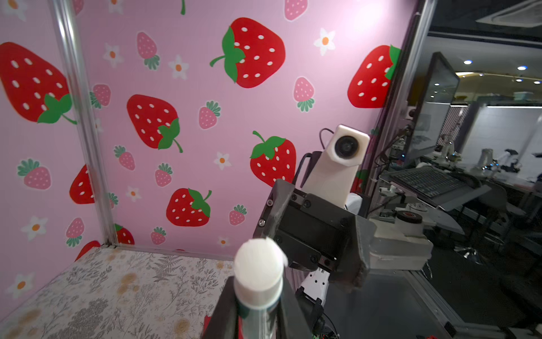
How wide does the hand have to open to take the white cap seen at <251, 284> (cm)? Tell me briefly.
The true width of the white cap seen at <251, 284> is 1.6 cm.

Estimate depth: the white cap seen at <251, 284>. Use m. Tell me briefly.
The white cap seen at <251, 284> appears at a camera distance of 0.062 m.

